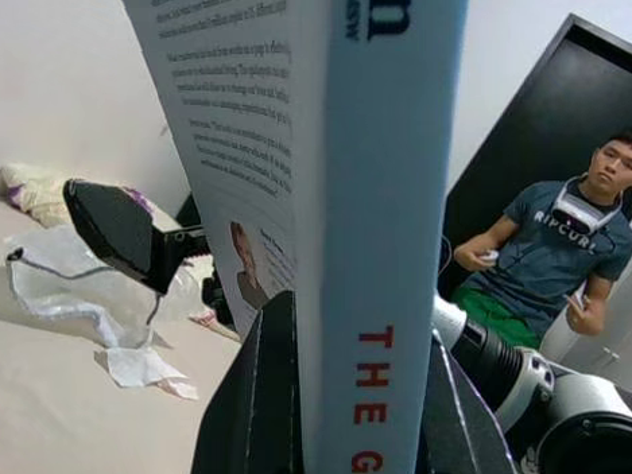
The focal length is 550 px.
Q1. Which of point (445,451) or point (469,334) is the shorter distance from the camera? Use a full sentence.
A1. Of point (445,451) and point (469,334), the camera is closer to point (445,451).

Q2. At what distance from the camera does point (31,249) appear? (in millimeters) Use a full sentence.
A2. The camera is separated from point (31,249) by 780 millimeters.

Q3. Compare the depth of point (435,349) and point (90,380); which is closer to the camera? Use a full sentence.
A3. The nearer to the camera, of point (435,349) and point (90,380), is point (435,349).

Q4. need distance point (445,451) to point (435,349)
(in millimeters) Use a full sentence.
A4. A string stretched from point (445,451) to point (435,349) would measure 18 millimeters.

